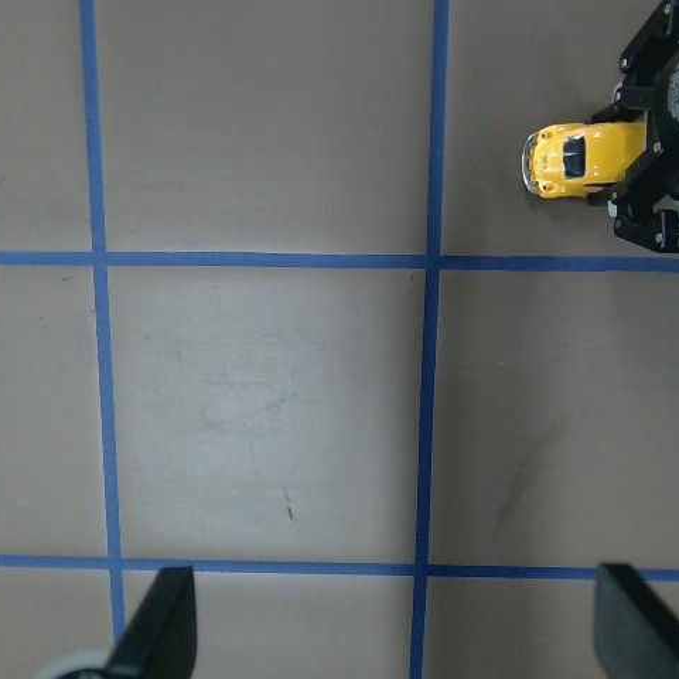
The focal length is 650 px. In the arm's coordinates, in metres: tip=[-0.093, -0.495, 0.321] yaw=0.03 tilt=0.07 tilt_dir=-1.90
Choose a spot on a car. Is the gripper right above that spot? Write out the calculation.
Car: at (573, 159)
Going straight down, the gripper lands at: (376, 345)
Error right in the picture: about 0.118 m
Error up in the picture: about 0.124 m
Picture right, in the arm's axes = (cos(yaw), sin(yaw)) = (cos(0.03), sin(0.03)) = (1.000, 0.030)
Picture up, in the arm's axes = (-sin(yaw), cos(yaw)) = (-0.030, 1.000)
Move = error right * picture right + error up * picture up = 0.118 * (1.000, 0.030) + 0.124 * (-0.030, 1.000) = (0.114, 0.128) m
Goal = tip + move = (-0.093, -0.495) + (0.114, 0.128) = (0.021, -0.367) m
Length of the move = sqrt(0.114^2 + 0.128^2) = 0.171 m
Lined up (within 0.02 m)? 0.171 >= 0.02, so no
